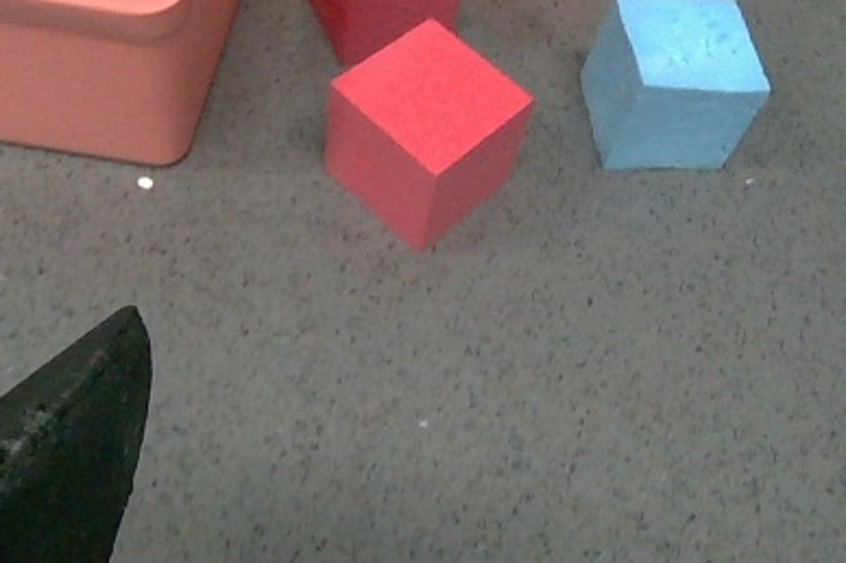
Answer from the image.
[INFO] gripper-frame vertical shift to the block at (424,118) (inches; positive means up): -3.2
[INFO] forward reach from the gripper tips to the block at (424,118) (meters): 0.228
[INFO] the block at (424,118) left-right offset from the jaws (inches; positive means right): -0.4
